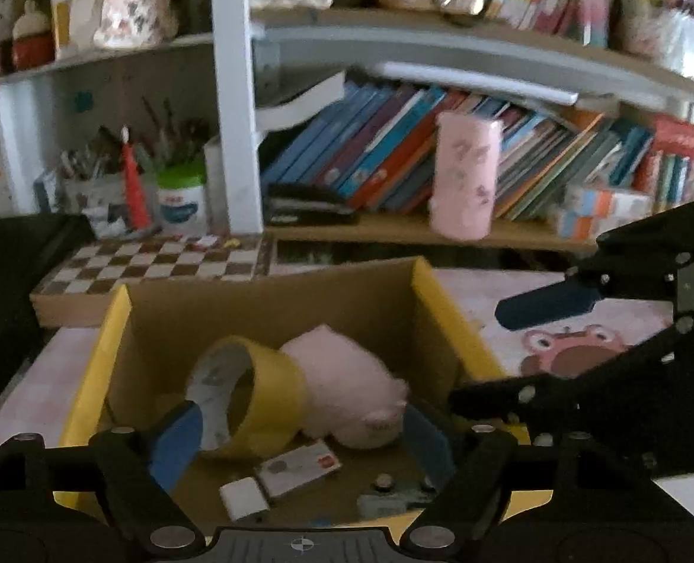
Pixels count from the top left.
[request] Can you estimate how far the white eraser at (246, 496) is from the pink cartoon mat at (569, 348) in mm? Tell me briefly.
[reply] 367 mm
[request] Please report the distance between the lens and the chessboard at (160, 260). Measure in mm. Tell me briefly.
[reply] 486 mm.
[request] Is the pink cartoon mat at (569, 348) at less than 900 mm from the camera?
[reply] yes
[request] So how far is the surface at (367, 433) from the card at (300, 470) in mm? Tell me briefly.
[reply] Close to 54 mm.
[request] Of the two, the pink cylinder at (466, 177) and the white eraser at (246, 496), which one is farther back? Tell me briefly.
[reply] Looks like the pink cylinder.
